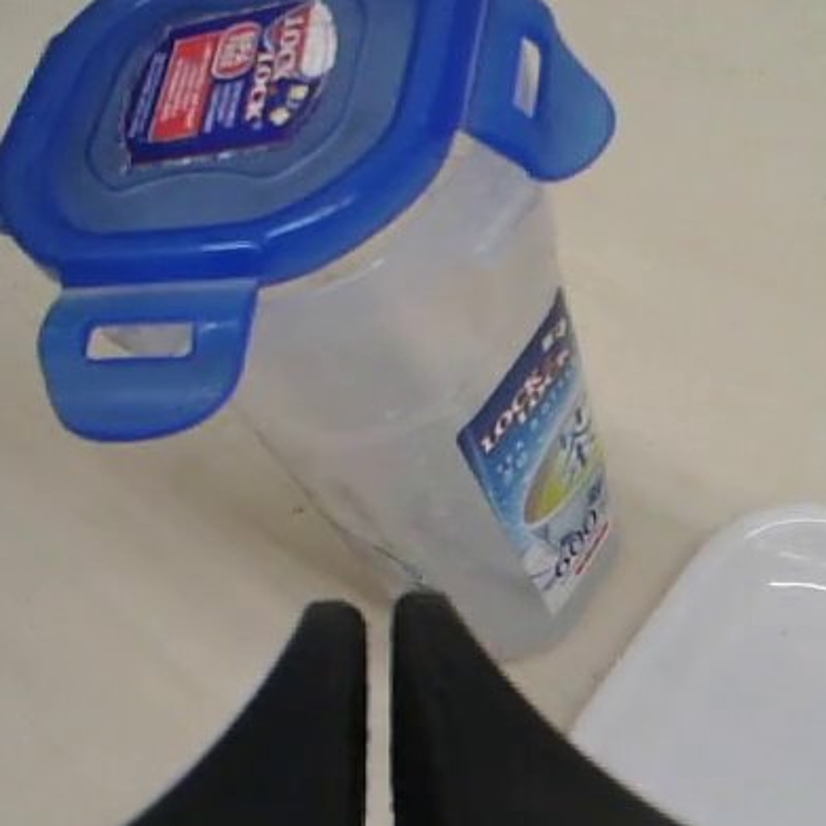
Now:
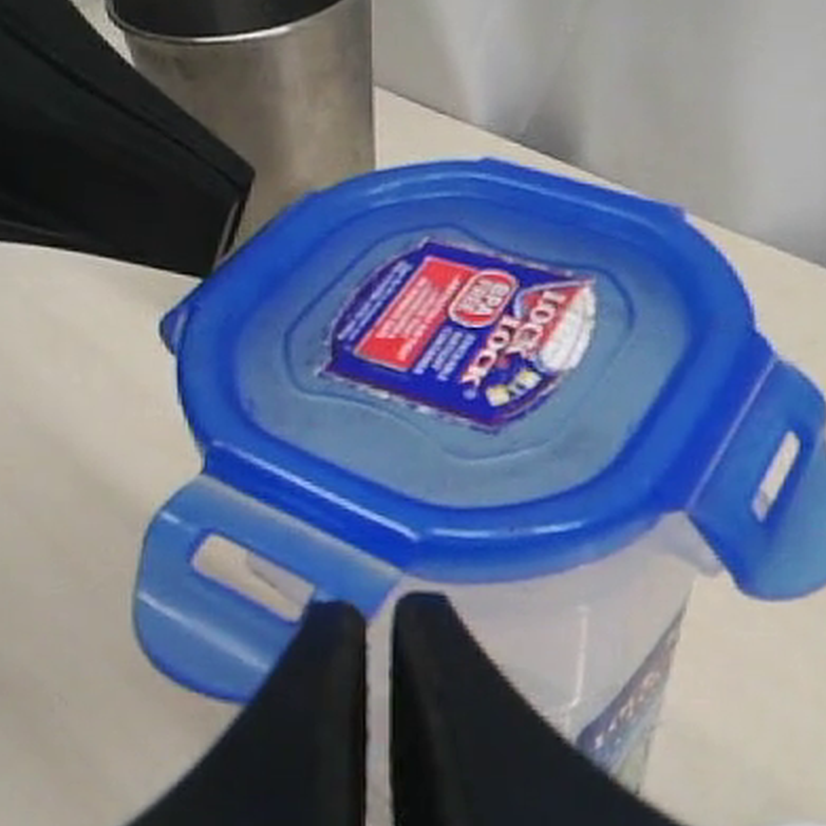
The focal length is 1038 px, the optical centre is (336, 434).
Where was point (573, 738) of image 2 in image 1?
[451, 443]
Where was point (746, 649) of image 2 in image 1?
[736, 360]
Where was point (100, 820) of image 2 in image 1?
[165, 603]
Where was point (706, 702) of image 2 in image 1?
[696, 415]
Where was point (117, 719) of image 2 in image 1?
[170, 520]
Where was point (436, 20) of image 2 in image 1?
out of view
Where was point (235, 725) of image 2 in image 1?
on the gripper
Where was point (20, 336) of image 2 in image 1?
hidden
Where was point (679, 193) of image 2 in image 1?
out of view
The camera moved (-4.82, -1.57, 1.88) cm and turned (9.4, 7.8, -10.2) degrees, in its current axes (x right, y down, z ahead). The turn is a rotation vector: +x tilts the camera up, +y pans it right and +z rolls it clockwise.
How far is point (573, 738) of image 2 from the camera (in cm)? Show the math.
Same point in image 1: (451, 443)
Lens distortion: small
Corrected for the turn = (451, 443) rotated by (-9.4, -7.8, 10.2) degrees = (292, 622)
Parallax in x = 292 - 573 = -281 px
Pixels from centre = 292 - 336 = -44 px
Depth = (focal length * move right - pixels from centre * move ahead) / parallax = (1038 * (-4.82) - (-44) * 1.88) / (-281) = (-5003.16 - (-82.72)) / (-281) = -4920.44 / (-281) = 17.5 cm
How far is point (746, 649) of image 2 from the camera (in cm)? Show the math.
Same point in image 1: (736, 360)
Lens distortion: small
Corrected for the turn = (736, 360) rotated by (-9.4, -7.8, 10.2) degrees = (575, 587)
Parallax in x = 575 - 746 = -171 px
Pixels from centre = 575 - 336 = 239 px
Depth = (focal length * move right - pixels from centre * move ahead) / parallax = (1038 * (-4.82) - 239 * 1.88) / (-171) = (-5003.16 - 449.32) / (-171) = -5452.48 / (-171) = 31.9 cm
